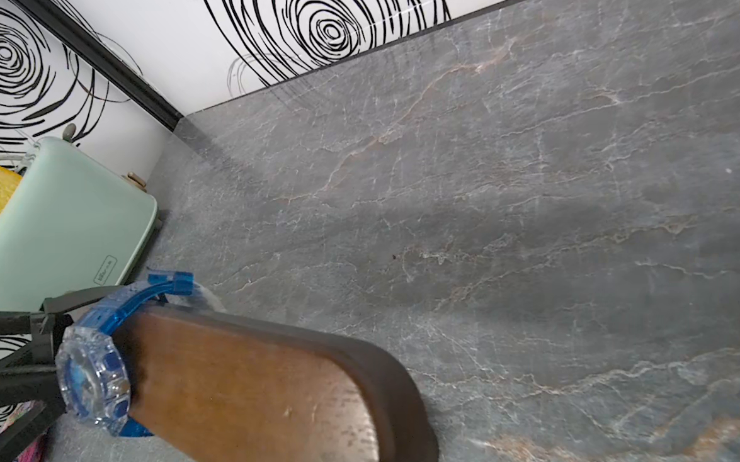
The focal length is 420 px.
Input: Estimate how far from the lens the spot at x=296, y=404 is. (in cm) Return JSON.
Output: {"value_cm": 10.1}
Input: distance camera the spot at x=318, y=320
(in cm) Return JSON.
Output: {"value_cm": 33.0}
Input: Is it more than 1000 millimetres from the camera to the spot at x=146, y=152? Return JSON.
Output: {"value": false}
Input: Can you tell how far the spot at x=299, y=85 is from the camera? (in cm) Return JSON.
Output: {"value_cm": 55.1}
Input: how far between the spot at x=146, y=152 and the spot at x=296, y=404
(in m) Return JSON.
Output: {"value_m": 0.817}
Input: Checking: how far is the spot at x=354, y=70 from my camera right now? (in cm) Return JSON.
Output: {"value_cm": 48.7}
